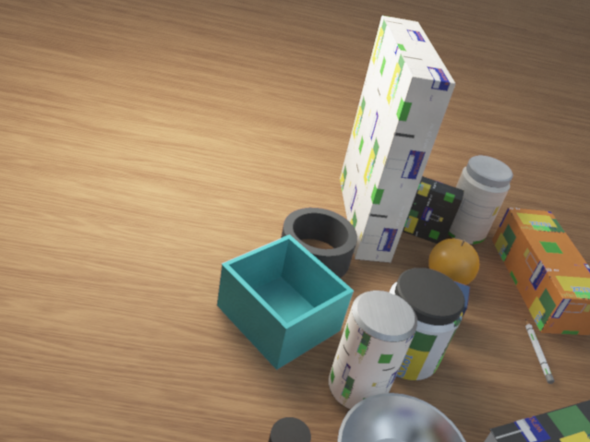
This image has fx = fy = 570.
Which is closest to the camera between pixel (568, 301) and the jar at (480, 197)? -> pixel (568, 301)
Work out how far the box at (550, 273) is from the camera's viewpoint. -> about 73.5cm
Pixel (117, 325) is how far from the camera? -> about 64.1cm
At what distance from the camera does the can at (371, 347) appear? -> about 53.7cm
